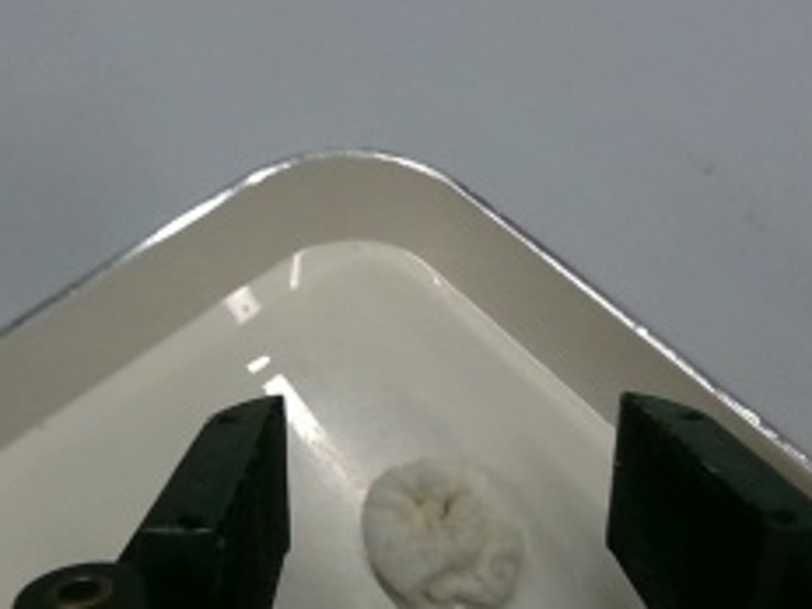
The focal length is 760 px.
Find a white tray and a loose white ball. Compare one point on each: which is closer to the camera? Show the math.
White tray: pixel (82, 442), depth ≈ 14.0 cm
Loose white ball: pixel (442, 530), depth ≈ 11.4 cm
Compare the depths: 11.4 < 14.0
Closer: loose white ball
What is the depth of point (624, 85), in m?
0.176
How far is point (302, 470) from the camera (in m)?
0.133
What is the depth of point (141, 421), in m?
0.141
